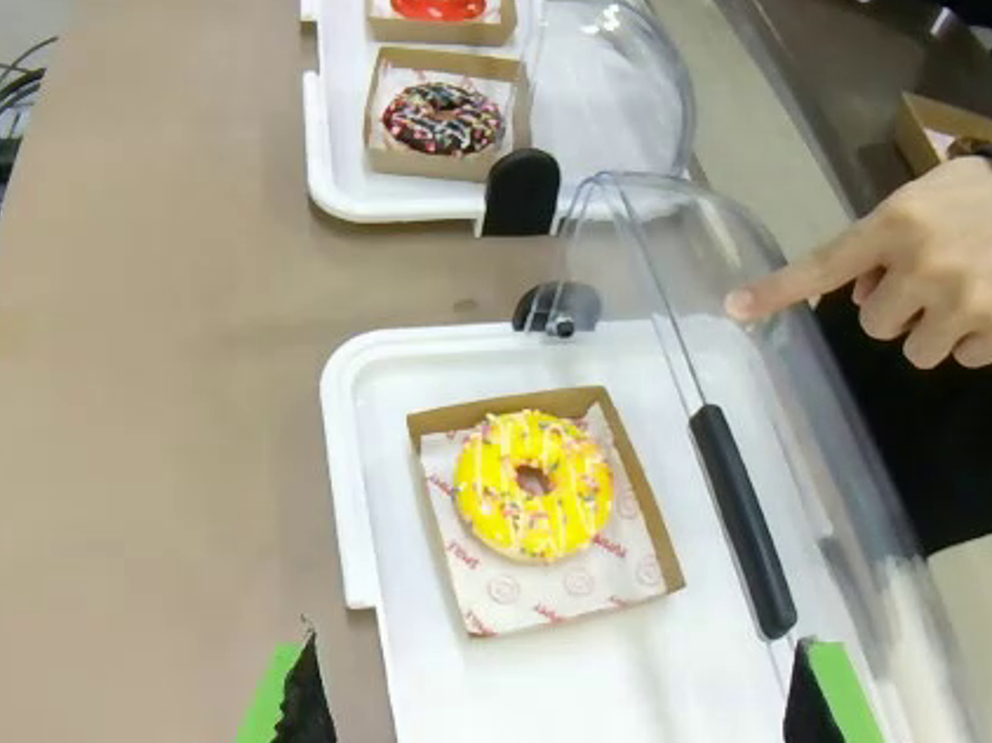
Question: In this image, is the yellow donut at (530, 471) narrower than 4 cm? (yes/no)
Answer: no

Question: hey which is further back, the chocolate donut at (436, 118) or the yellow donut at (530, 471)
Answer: the chocolate donut

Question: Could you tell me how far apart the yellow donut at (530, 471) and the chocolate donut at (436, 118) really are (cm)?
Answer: around 30.4 cm

